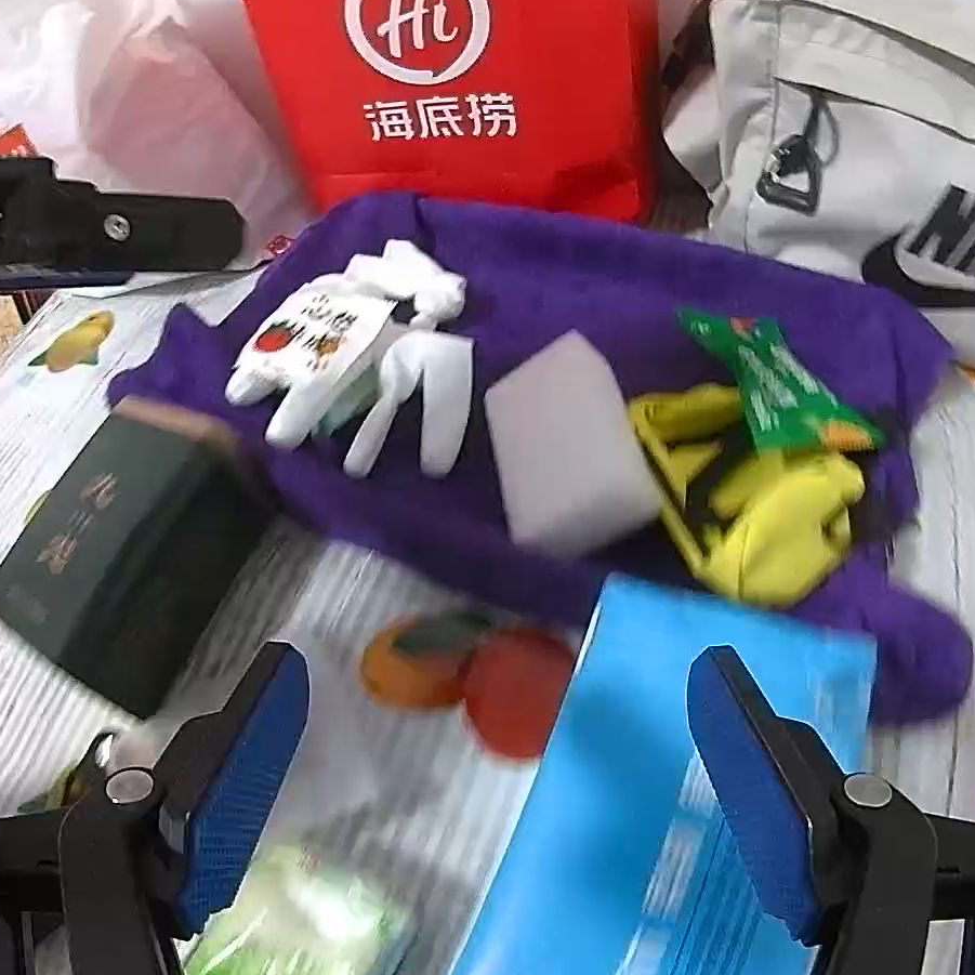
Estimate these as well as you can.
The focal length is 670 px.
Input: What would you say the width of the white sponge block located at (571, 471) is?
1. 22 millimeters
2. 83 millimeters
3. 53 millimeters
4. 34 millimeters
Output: 3
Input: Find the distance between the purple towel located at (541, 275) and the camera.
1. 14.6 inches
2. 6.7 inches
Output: 1
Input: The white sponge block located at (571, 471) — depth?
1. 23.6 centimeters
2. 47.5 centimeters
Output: 1
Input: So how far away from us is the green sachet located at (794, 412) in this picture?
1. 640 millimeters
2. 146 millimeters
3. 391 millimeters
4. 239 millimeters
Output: 4
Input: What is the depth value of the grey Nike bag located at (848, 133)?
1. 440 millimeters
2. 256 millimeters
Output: 2
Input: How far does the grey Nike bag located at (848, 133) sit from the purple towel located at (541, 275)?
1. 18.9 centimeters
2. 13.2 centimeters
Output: 1
